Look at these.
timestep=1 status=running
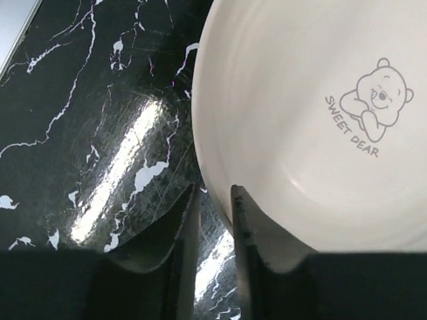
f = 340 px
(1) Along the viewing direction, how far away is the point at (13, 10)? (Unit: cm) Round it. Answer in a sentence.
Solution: Seen from the camera, the point at (13, 10) lies at a depth of 21 cm.
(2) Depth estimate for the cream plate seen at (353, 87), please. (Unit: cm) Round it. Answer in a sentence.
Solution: From where the picture was taken, the cream plate seen at (353, 87) is about 18 cm away.
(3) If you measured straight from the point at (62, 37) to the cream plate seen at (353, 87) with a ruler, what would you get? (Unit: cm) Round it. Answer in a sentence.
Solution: The Euclidean distance from the point at (62, 37) to the cream plate seen at (353, 87) measures 18 cm.
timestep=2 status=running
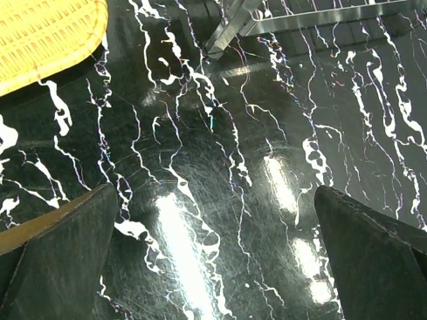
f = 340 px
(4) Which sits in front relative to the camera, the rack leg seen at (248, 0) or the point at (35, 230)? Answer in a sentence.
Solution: Checking the rack leg seen at (248, 0) against the point at (35, 230), the one with less depth is the point at (35, 230).
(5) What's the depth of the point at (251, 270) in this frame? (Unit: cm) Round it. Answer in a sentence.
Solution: In this image, the depth of the point at (251, 270) is roughly 35 cm.
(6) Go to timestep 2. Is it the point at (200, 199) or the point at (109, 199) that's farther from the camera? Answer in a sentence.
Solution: Of the pair the point at (200, 199) and the point at (109, 199), the one farther out is the point at (200, 199).
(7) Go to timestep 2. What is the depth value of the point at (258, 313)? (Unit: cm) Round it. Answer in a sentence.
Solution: The point at (258, 313) sits 34 cm from the camera.
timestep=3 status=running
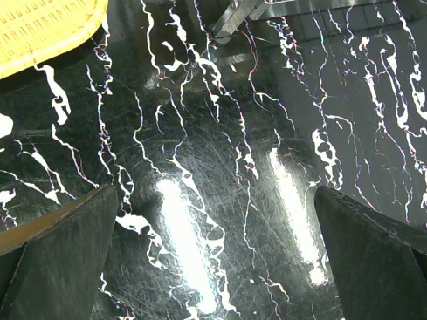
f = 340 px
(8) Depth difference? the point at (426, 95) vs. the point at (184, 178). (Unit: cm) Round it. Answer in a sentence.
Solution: The distance from the camera to the point at (426, 95) exceeds that to the point at (184, 178) by 11 cm.
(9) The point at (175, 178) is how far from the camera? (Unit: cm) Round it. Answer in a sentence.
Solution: From the lens, the point at (175, 178) is about 32 cm away.
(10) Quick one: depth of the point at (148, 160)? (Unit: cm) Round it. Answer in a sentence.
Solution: The image puts the point at (148, 160) at a depth of 31 cm.
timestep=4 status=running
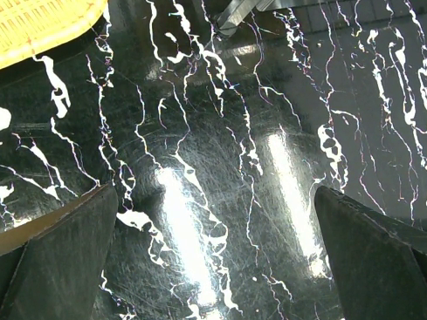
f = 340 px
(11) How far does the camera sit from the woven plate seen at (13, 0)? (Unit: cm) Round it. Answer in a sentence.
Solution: From the lens, the woven plate seen at (13, 0) is about 27 cm away.
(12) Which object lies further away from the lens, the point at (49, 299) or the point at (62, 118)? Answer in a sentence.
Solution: Out of the point at (49, 299) and the point at (62, 118), the one further from the camera is the point at (62, 118).
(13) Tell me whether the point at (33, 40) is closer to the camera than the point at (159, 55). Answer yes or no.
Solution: yes
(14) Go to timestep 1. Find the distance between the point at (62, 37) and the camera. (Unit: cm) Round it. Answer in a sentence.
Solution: The image puts the point at (62, 37) at a depth of 21 cm.
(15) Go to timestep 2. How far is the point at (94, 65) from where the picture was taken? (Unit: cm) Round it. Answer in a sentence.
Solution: Relative to the camera, the point at (94, 65) sits at a depth of 33 cm.
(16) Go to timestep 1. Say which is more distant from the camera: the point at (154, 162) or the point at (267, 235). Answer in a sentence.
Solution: Depth comparison of the point at (154, 162) and the point at (267, 235): the farther is the point at (154, 162).
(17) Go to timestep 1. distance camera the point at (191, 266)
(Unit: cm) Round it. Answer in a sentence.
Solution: The depth of the point at (191, 266) is 11 cm.
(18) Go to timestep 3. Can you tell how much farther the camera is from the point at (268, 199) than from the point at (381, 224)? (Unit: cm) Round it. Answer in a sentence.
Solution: Along the optical axis, the point at (268, 199) is offset behind the point at (381, 224) by 25 cm.
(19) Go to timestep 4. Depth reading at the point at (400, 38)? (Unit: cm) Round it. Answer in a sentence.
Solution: From where the picture was taken, the point at (400, 38) is about 41 cm away.
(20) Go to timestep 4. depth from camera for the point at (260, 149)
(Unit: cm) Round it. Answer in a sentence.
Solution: The camera is separated from the point at (260, 149) by 34 cm.
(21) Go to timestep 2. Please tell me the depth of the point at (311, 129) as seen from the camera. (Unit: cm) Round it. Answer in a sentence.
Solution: The range from the camera to the point at (311, 129) is 40 cm.
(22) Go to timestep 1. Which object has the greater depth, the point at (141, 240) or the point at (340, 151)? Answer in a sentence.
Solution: Between the point at (141, 240) and the point at (340, 151), the more distant from the lens is the point at (340, 151).
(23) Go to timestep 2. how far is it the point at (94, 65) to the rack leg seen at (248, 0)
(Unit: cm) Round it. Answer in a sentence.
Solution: The straight-line distance between the point at (94, 65) and the rack leg seen at (248, 0) is 16 cm.
